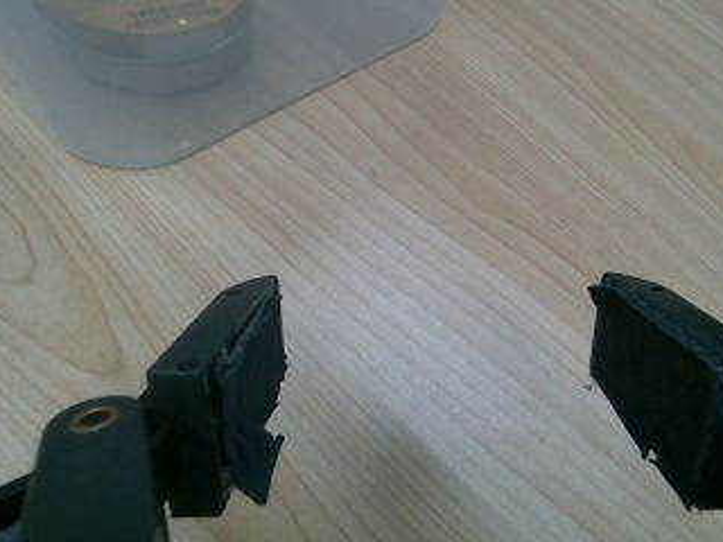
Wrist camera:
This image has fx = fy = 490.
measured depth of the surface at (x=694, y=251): 191 mm
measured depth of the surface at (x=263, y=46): 199 mm
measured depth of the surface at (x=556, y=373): 156 mm
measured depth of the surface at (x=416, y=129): 194 mm
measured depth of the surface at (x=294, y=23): 208 mm
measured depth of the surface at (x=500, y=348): 157 mm
